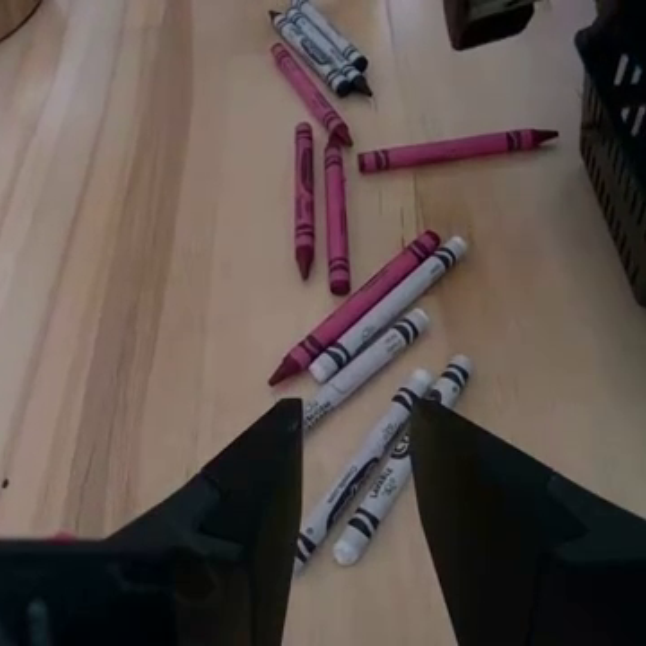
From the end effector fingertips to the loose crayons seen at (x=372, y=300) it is 122 mm.
